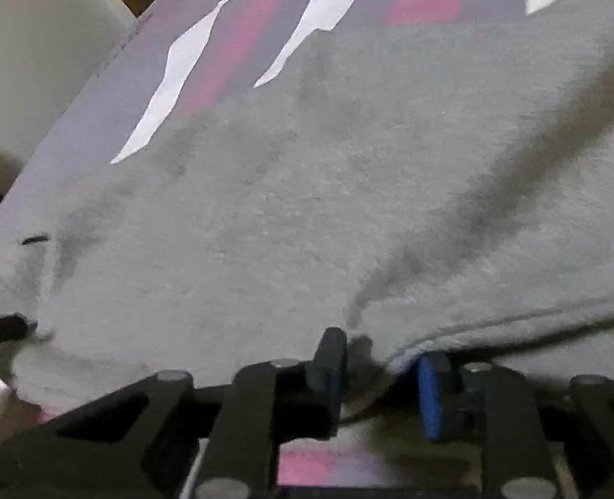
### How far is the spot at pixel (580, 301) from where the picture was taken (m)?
0.129 m

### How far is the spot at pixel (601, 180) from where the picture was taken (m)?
0.145 m

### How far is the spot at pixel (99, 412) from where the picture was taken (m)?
0.083 m

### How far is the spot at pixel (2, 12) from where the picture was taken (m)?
1.884 m

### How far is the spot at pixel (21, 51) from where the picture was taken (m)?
1.994 m

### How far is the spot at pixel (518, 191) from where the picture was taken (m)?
0.156 m

